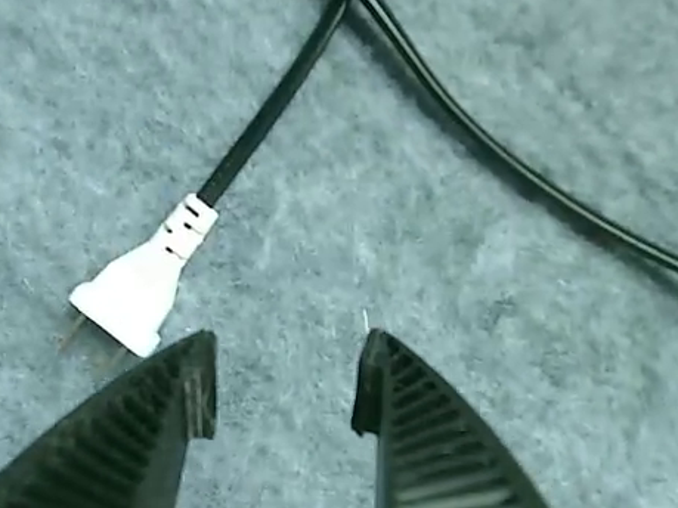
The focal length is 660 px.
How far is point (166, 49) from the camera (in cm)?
16.4
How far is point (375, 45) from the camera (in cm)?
16.2
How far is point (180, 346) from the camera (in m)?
0.120
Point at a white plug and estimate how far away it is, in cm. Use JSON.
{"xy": [130, 297], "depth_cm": 16.0}
